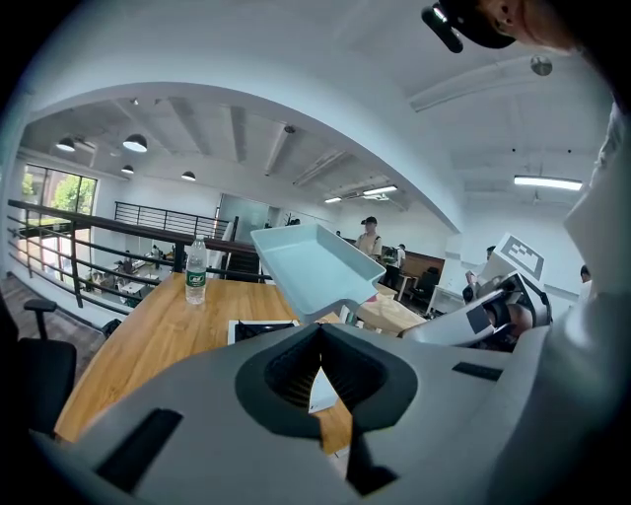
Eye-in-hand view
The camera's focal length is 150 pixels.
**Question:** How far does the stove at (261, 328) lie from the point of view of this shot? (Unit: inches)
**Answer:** 18.1 inches.

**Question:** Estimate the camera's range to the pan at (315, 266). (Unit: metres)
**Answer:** 0.273 metres.

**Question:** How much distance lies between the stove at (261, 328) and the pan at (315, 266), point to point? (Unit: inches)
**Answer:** 14.0 inches.

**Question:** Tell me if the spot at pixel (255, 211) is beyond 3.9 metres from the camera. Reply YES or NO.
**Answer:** YES.

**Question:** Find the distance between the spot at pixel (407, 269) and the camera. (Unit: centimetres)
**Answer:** 422.0 centimetres.

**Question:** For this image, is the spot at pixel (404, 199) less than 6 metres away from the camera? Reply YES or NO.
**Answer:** YES.

